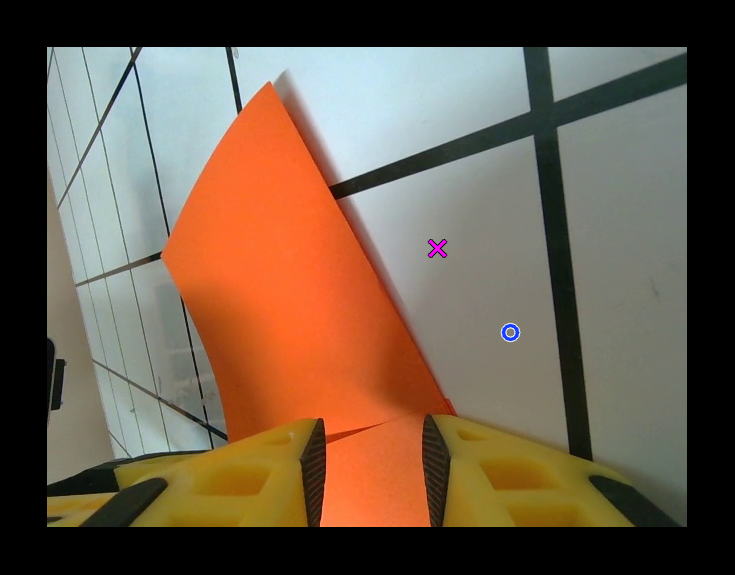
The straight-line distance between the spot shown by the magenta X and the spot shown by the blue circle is 23 mm.
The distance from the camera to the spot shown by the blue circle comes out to 77 mm.
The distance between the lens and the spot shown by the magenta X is 86 mm.
